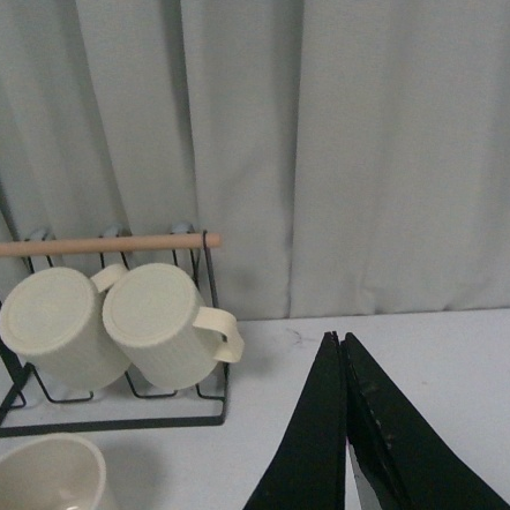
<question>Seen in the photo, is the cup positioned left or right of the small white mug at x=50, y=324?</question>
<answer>right</answer>
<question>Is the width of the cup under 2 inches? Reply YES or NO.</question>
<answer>NO</answer>
